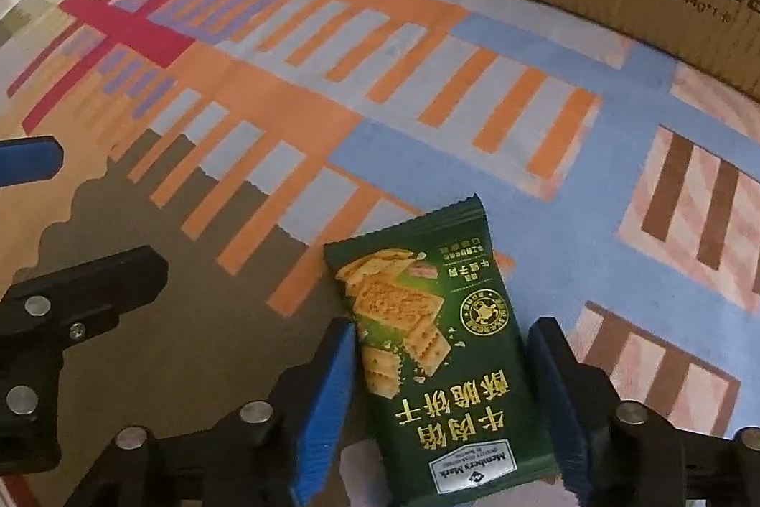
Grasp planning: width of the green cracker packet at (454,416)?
~43 millimetres
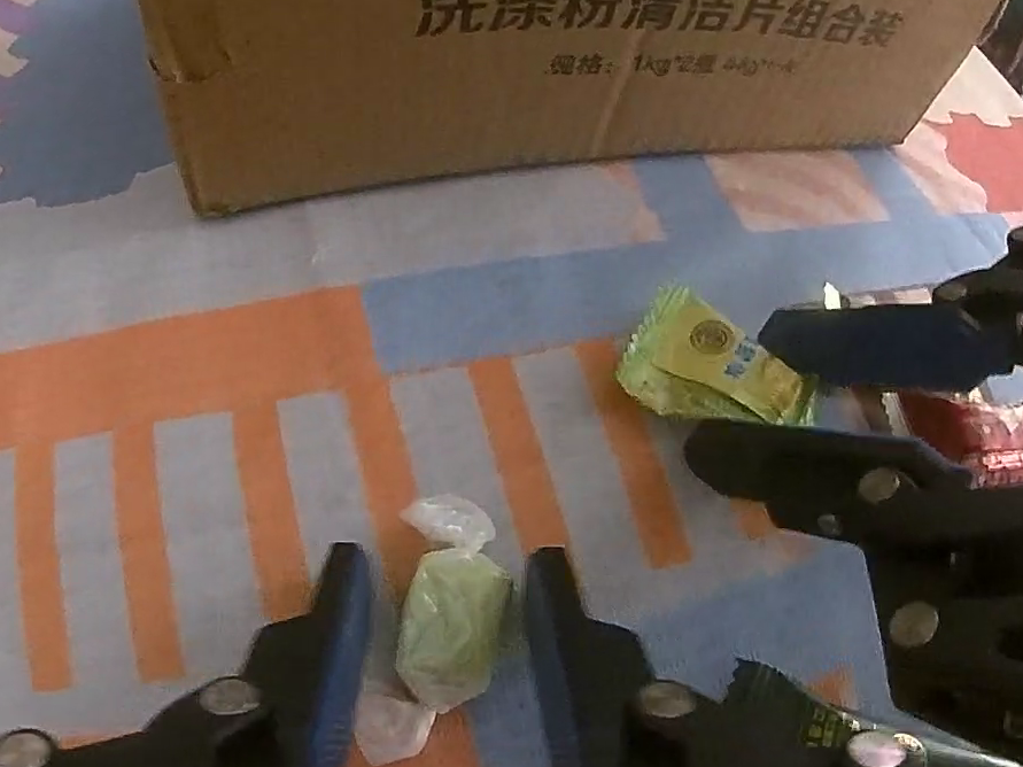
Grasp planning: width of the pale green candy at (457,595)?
~17 millimetres
